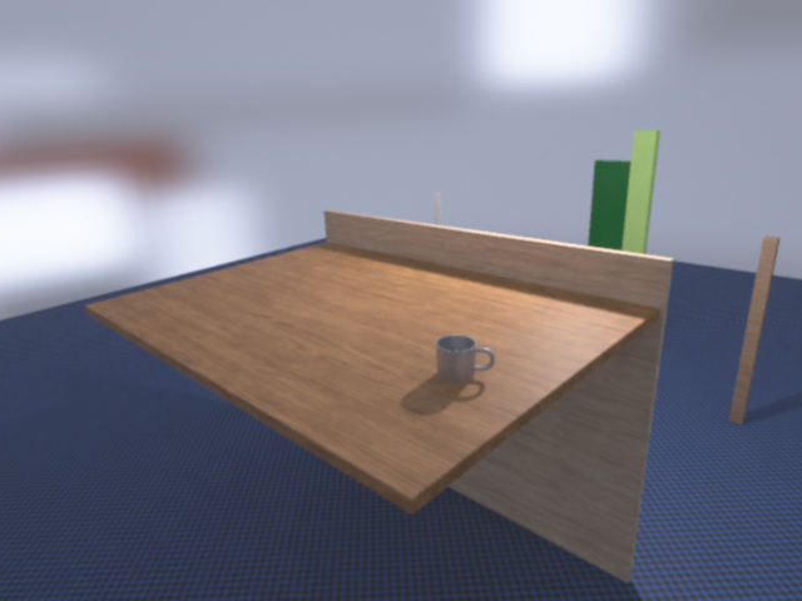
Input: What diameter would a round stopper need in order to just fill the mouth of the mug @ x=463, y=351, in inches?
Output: 3.2 in
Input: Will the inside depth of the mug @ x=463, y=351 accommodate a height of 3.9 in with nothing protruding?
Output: nope
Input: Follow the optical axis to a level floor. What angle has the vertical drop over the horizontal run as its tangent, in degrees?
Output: 20 degrees
